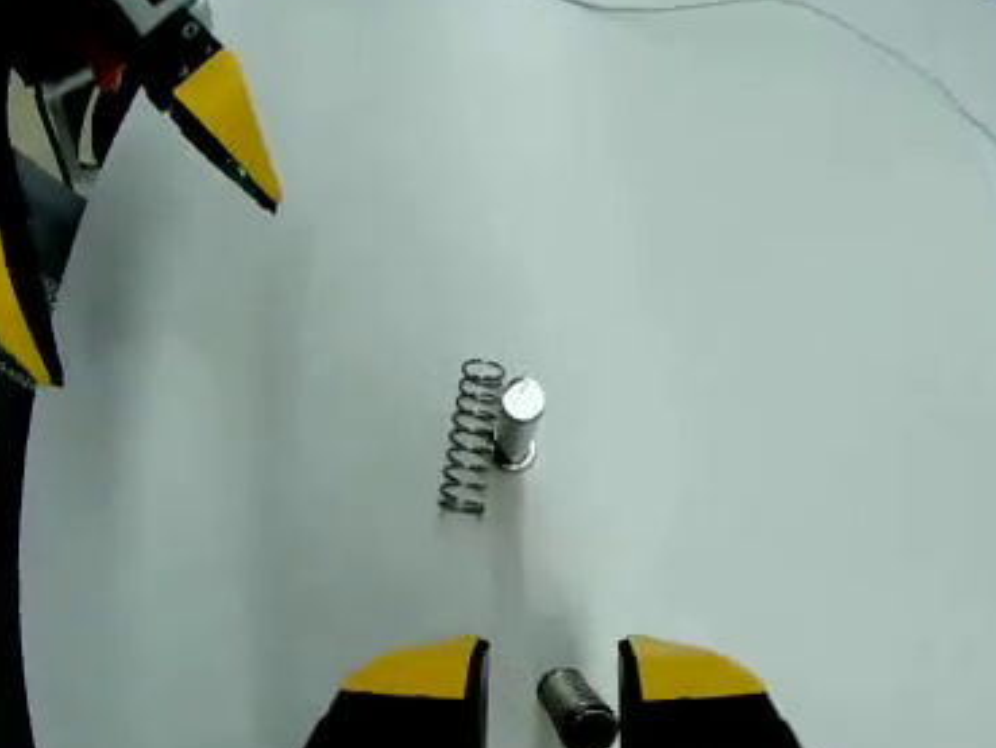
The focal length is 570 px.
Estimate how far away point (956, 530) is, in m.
0.21
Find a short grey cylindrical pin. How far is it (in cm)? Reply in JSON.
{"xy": [524, 395], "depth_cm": 14.6}
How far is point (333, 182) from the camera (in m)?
0.23
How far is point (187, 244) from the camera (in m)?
0.21
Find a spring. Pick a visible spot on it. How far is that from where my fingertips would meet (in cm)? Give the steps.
Where the fingertips would meet: pixel (572, 633), depth ≈ 12.5 cm
Spring: pixel (471, 449), depth ≈ 19.6 cm
Forward = object depth − fingertip depth = 19.6 − 12.5 = 7.1 cm
Right of the fingertips ≈ -3.4 cm
Down from the fingertips ≈ -3.5 cm
Total distance = √(forward² + right² + down²) = √(7.1² + (-3.4)² + (-3.5)²) = 8.6 cm
